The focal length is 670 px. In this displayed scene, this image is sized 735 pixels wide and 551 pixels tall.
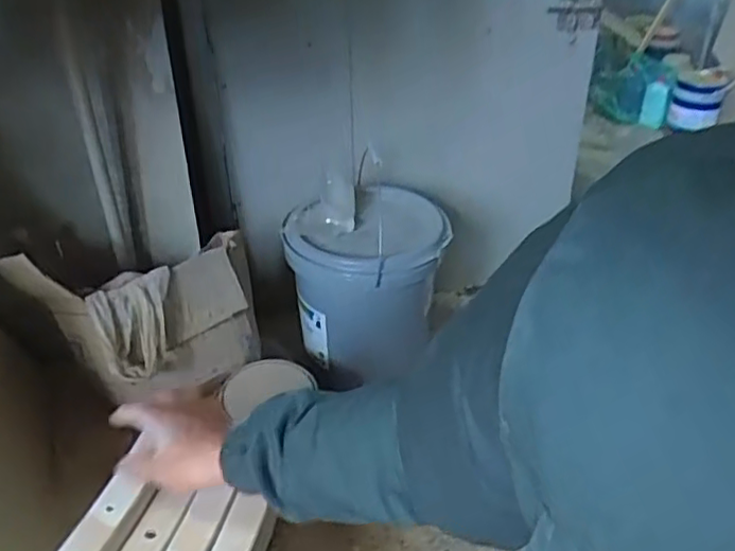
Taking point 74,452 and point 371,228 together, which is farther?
point 371,228

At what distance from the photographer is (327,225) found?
133.1 cm

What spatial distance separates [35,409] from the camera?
1307 millimetres

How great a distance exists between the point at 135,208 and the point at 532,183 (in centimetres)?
105.0

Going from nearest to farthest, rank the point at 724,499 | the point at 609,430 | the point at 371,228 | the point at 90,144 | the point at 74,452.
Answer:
the point at 724,499, the point at 609,430, the point at 90,144, the point at 74,452, the point at 371,228

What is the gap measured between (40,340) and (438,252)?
30.73 inches

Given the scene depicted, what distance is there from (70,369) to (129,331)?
1.072ft

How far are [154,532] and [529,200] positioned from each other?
1432mm

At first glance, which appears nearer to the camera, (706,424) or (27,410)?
(706,424)

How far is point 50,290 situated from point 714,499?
104.3 centimetres

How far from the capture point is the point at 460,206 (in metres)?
1.704

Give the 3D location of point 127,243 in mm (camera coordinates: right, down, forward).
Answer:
(-478, -65, 1341)

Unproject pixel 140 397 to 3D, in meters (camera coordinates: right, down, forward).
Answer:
(-0.370, 0.200, 1.095)

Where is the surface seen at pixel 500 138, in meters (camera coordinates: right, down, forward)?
(0.335, -0.347, 1.698)

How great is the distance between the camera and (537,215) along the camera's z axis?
6.232 ft

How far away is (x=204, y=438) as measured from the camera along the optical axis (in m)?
0.644

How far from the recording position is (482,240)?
180.3cm

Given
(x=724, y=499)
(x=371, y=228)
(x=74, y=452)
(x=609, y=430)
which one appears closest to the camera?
(x=724, y=499)

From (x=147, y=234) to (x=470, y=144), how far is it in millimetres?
787

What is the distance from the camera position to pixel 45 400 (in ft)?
4.284

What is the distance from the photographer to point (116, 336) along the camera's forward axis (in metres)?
1.073

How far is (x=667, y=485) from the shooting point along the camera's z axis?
0.185 m
